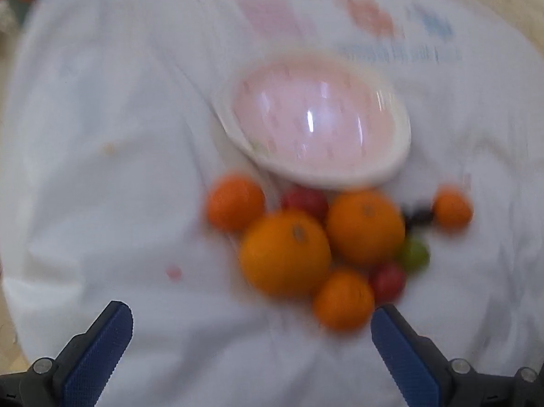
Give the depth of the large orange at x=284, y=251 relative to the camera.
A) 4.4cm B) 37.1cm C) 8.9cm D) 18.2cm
D) 18.2cm
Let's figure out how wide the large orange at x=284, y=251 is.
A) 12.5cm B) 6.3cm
B) 6.3cm
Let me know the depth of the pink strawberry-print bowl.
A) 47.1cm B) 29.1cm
B) 29.1cm
